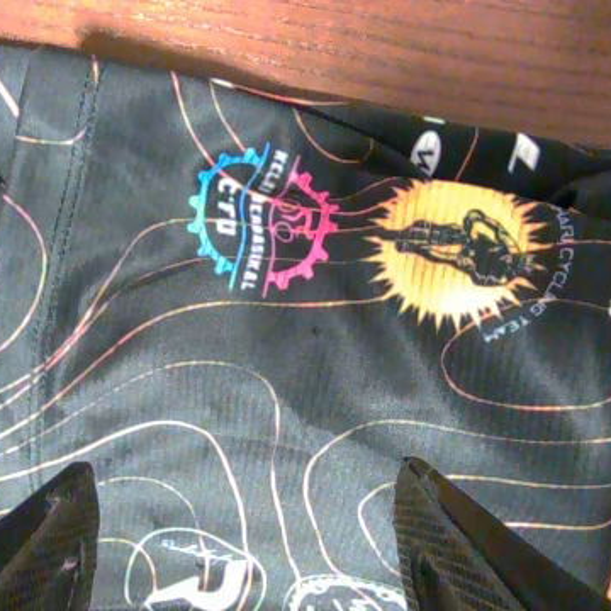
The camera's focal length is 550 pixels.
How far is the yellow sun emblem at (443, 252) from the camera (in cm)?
12.3
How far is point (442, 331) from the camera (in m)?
0.129
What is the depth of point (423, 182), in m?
0.130
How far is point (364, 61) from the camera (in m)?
0.152
